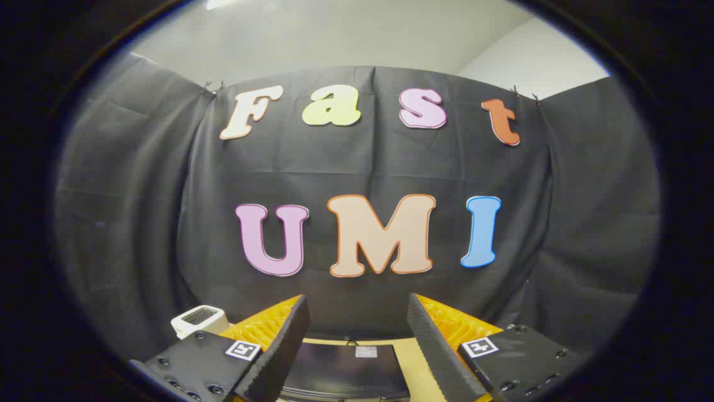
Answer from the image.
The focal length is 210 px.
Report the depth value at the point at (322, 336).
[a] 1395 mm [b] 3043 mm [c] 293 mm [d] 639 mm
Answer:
[d] 639 mm
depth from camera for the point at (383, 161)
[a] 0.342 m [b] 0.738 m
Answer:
[b] 0.738 m
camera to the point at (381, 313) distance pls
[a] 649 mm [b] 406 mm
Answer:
[a] 649 mm
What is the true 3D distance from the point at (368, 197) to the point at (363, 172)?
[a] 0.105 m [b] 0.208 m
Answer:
[a] 0.105 m
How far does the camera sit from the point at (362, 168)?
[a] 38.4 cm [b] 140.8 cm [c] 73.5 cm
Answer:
[c] 73.5 cm
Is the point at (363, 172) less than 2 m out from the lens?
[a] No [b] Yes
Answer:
[b] Yes
